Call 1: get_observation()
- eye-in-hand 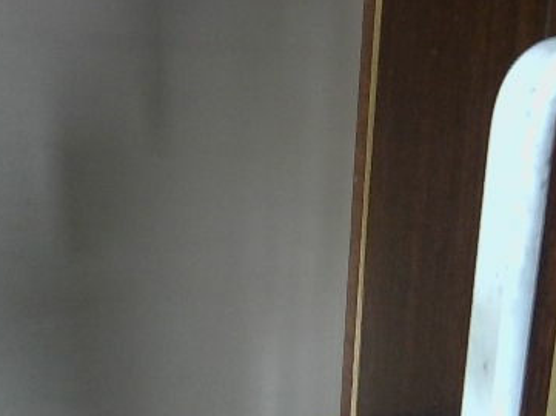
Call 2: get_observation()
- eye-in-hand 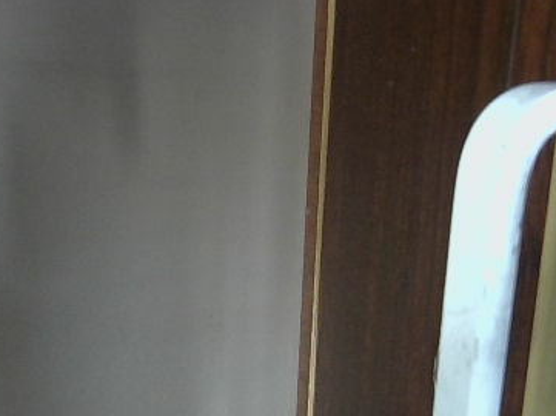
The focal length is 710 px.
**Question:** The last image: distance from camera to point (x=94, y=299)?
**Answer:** About 274 mm.

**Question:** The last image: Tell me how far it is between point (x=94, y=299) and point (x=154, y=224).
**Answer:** About 37 mm.

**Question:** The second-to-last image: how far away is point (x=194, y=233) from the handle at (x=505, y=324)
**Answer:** About 166 mm.

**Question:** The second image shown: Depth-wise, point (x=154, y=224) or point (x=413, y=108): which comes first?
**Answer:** Point (x=413, y=108).

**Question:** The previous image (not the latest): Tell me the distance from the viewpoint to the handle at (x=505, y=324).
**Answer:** About 156 mm.

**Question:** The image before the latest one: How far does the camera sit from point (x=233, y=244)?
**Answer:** About 305 mm.

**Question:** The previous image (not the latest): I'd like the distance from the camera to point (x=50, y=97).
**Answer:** About 269 mm.

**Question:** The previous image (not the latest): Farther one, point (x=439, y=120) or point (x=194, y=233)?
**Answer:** Point (x=194, y=233).

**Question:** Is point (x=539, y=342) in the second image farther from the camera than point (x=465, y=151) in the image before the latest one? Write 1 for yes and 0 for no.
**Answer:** 0

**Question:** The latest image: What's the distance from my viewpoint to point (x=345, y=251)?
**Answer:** About 280 mm.

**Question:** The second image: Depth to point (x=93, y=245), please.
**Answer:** About 270 mm.

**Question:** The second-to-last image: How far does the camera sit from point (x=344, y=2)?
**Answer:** About 299 mm.

